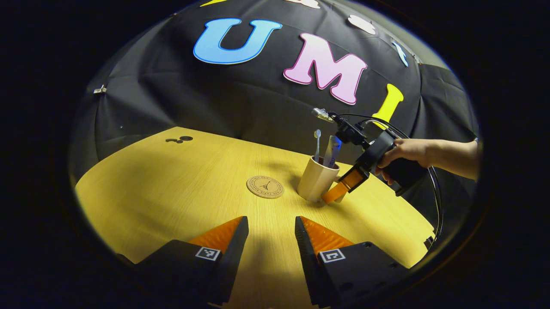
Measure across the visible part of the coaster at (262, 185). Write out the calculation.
True span ~ 8.8 cm
Opposite edges: (246, 181), (283, 192)
Apparent span = sqrt((283 - 246)**2 + (192 - 181)**2) = 39 px
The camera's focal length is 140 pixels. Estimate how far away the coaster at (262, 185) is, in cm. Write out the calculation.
Distance = focal length * true span / apparent span = 140 * 8.8 / 39 = 31.6 cm
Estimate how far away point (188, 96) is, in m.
0.439
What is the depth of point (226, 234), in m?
0.098
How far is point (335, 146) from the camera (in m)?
0.285
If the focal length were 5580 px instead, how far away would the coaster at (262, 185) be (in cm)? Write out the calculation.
Distance = focal length * true span / apparent span = 5580 * 8.8 / 39 = 1259.1 cm
